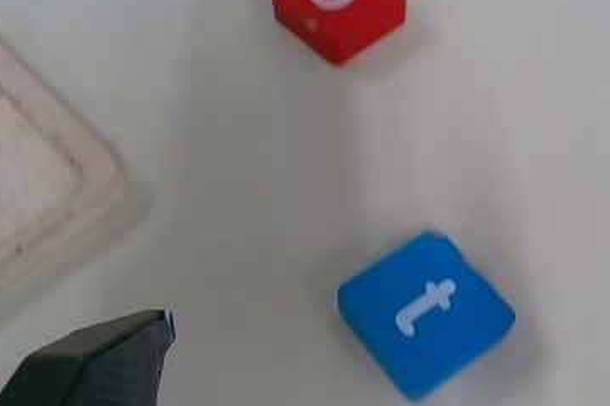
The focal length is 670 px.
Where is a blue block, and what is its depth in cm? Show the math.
Pixel: (419, 308)
Opposite edges: (383, 257), (467, 363)
Span in the image = √((467 − 383)² + (363 − 257)²) = 135 px
Actual span ≈ 3.3 cm
Distance = focal length × actual span ÷ span in the image = 670 × 3.3 ÷ 135 = 16.4 cm
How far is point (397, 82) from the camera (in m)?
0.202
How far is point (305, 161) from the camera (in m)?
0.187
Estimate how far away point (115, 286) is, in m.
0.169
